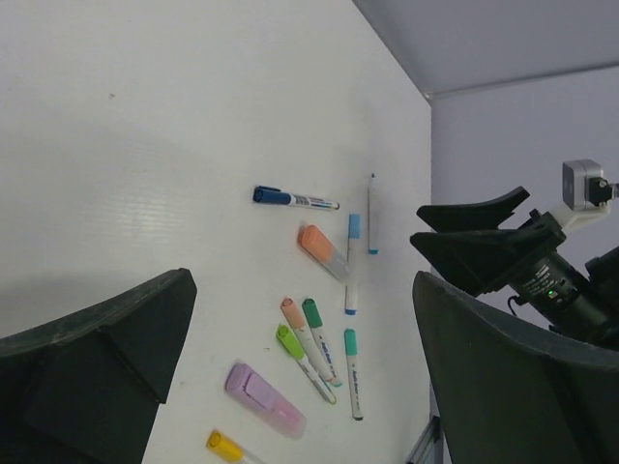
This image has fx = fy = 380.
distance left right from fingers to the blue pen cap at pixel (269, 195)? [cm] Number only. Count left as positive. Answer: 3.3
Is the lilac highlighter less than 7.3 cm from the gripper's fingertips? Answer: No.
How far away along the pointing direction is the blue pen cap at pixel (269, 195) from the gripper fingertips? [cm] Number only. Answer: 13.7
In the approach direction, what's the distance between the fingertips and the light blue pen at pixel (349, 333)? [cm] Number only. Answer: 11.2
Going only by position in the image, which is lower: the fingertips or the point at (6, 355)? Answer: The point at (6, 355).
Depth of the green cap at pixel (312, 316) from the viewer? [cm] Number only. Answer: 37.4
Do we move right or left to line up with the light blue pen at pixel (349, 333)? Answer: right
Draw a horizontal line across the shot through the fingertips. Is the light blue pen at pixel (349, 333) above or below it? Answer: Below.
